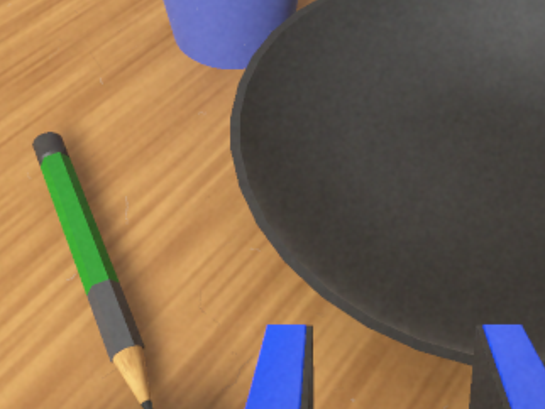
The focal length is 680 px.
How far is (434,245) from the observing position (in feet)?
0.750

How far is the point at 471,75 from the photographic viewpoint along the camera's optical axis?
26.9 cm

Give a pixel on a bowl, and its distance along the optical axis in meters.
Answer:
[488,169], 0.248 meters

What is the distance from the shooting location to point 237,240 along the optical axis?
9.24 inches

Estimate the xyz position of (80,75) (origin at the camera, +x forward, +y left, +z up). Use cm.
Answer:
(28.0, 7.7, 5.2)

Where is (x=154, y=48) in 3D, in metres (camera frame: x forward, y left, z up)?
(0.289, 0.049, 0.066)

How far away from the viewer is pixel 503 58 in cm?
26.7

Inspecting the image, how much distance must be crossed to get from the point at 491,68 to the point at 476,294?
10.1 cm

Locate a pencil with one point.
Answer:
(93, 266)

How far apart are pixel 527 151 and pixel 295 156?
9.0cm

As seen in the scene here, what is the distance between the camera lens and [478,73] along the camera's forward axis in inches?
10.58

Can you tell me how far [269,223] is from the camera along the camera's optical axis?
7.73 inches

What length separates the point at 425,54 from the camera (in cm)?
27.0

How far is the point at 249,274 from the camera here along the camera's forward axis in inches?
8.94
